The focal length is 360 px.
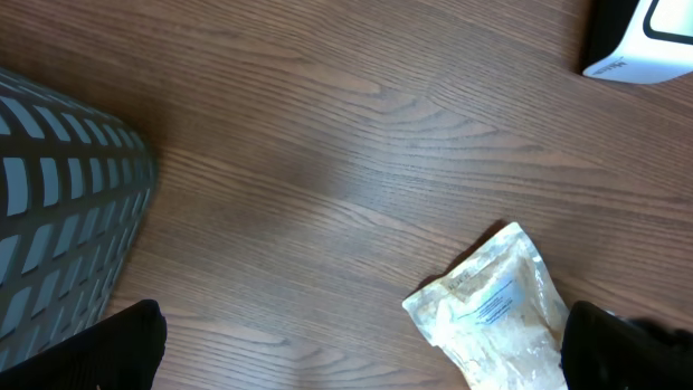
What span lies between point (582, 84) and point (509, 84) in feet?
0.270

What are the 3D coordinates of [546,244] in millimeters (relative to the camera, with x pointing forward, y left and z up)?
(400, -222, -55)

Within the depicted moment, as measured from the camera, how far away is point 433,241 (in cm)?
39.0

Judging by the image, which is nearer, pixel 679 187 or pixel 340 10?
pixel 340 10

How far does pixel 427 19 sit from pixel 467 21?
0.137 feet

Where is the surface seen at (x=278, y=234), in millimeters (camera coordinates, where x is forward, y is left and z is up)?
(376, 70, -41)

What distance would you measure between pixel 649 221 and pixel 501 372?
241 mm

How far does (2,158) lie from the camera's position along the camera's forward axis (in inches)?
5.61

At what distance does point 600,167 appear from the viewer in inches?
15.50

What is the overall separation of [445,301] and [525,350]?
0.368ft

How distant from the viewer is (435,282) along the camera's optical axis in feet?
1.280

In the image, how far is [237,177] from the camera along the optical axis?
366mm

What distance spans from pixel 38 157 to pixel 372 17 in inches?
11.78

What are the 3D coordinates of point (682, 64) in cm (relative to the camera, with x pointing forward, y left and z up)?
(32.5, -30.6, 11.9)

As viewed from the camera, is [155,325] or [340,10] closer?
[155,325]

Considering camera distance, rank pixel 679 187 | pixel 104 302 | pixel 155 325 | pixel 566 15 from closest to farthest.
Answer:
pixel 155 325, pixel 104 302, pixel 566 15, pixel 679 187

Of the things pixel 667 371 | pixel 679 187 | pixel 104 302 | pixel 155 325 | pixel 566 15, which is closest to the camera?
pixel 667 371

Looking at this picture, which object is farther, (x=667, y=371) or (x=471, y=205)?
(x=471, y=205)

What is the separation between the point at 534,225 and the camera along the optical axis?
0.397 meters

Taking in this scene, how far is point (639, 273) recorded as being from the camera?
414 mm

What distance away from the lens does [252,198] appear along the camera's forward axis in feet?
1.214

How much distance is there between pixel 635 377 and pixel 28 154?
0.727 ft

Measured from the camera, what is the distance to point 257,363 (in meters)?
0.394
